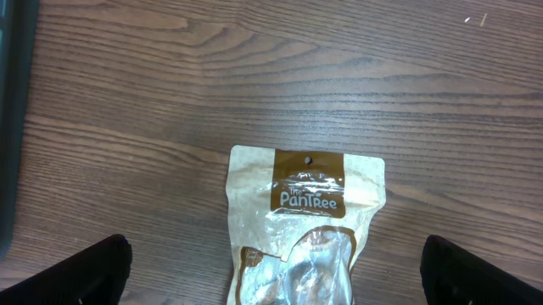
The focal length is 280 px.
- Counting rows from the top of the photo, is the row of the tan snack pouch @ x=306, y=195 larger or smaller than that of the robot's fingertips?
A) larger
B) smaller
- B
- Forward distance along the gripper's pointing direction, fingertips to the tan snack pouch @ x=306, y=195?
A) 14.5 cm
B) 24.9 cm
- A
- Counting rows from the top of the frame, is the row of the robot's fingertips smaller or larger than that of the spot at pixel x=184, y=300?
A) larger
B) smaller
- B
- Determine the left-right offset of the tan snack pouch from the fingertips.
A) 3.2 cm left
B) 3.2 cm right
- B
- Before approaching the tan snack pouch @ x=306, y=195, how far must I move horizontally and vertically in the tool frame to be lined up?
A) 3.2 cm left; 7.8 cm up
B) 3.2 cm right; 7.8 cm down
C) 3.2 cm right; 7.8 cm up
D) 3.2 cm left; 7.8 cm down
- B
